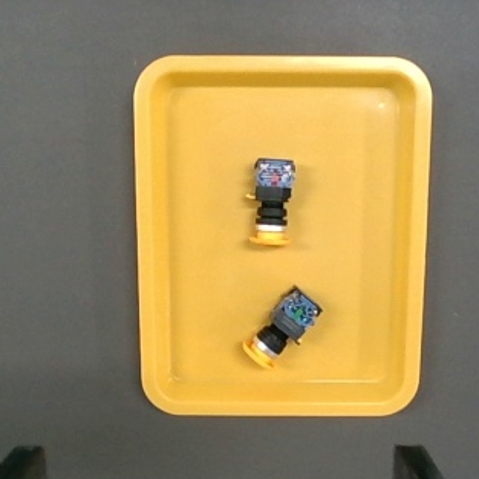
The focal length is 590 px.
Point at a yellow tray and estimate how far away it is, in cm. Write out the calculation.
Pixel: (351, 117)
Endpoints: (283, 57), (283, 413)
Apparent size = 413 - 57 = 356 px
Actual size ~ 32.9 cm
Depth = focal length * actual size / apparent size = 590 * 32.9 / 356 = 54.5 cm
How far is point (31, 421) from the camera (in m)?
0.60
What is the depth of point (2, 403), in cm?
60.2
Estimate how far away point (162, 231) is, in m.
0.56
